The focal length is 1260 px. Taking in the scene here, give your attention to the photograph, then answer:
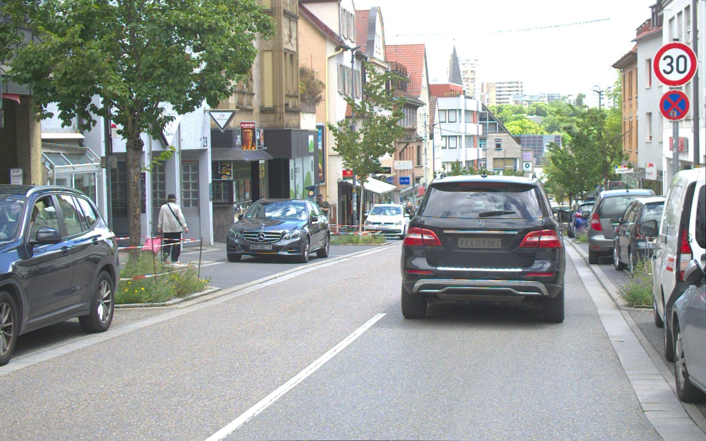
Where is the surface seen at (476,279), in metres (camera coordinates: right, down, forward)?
(1.37, 0.68, 13.72)

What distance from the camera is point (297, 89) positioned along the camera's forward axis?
44824mm

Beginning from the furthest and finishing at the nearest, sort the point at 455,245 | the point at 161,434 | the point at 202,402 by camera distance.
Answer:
1. the point at 455,245
2. the point at 202,402
3. the point at 161,434

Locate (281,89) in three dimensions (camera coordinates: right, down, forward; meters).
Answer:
(-2.42, -4.42, 44.20)

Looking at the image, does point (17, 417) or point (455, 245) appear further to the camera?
point (455, 245)

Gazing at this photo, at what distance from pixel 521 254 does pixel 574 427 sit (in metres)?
5.55

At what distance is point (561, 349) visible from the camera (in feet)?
42.3

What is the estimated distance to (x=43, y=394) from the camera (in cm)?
986

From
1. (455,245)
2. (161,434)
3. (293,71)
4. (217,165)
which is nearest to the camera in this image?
(161,434)

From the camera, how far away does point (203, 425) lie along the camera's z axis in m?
8.46

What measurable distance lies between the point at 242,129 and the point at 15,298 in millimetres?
28200

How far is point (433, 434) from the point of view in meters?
8.05

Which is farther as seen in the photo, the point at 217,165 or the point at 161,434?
the point at 217,165

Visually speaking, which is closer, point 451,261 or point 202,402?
point 202,402

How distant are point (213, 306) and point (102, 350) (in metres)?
5.36

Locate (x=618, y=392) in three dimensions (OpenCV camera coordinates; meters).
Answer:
(2.10, 1.38, 9.90)

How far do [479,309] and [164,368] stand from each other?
171 inches

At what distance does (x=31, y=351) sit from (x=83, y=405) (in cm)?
356

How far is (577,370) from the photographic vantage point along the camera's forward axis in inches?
439

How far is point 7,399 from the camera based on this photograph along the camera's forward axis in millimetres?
9853

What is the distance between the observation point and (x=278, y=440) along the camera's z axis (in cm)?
787

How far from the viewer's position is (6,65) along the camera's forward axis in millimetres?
20662

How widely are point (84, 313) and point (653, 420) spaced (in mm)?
6933
